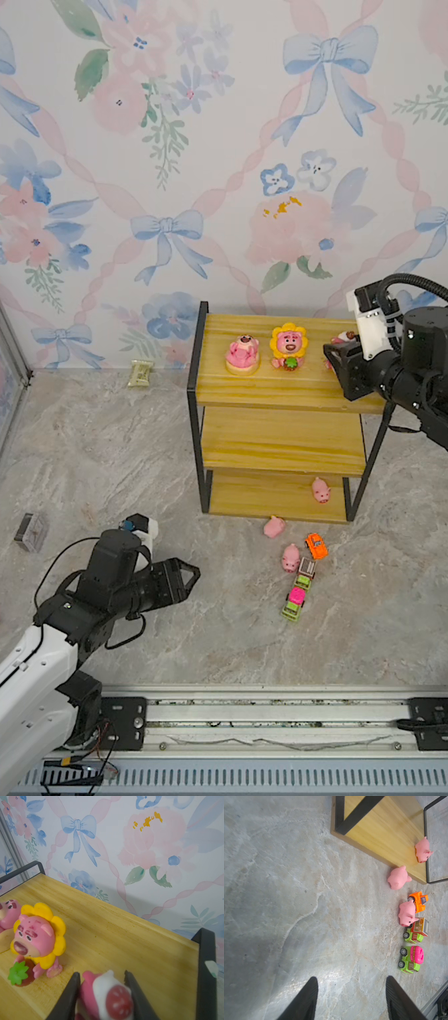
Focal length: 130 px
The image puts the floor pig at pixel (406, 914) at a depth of 8.9 in.
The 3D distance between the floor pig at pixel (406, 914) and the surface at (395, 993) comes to 7.4 in.
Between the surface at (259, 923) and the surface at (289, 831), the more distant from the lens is the surface at (289, 831).
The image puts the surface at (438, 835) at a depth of 16.8 in.
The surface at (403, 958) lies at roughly 9.0 in from the camera.
